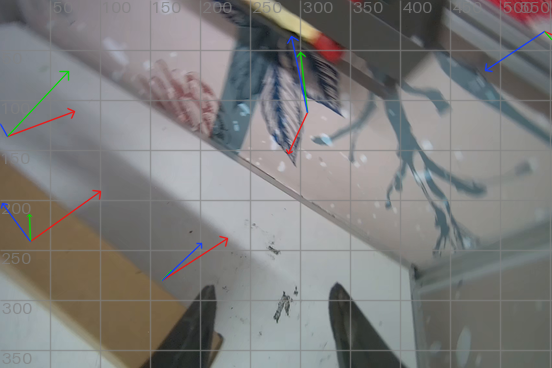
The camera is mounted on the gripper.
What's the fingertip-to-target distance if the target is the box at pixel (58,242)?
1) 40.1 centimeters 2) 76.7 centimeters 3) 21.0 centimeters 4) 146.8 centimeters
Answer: 3)
